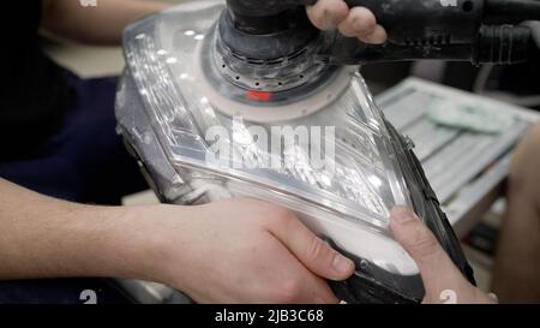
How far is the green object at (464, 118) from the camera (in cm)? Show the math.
Edge pixels: (426, 108), (512, 124)
Physical size ≈ 16.7 cm
Apparent size = √((512 - 426)² + (124 - 108)²) = 87 px
Focal length ≈ 510 px
Distance from the camera = focal length · physical size / apparent size = 510 · 16.7 / 87 = 97.9 cm
